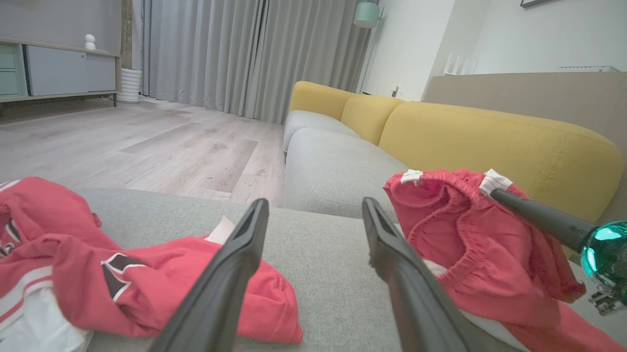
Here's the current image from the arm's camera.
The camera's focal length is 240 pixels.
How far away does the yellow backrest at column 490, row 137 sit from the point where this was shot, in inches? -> 31.8 inches
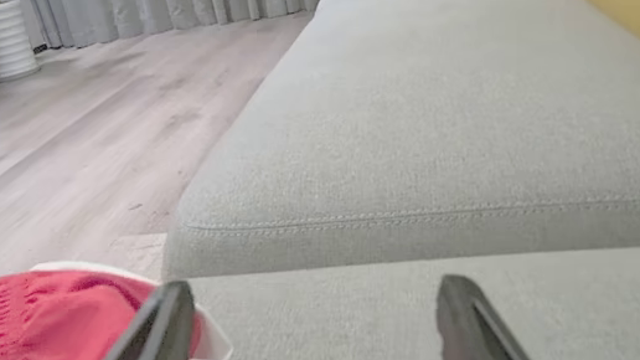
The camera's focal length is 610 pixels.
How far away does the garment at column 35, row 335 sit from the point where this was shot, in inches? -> 7.4 inches
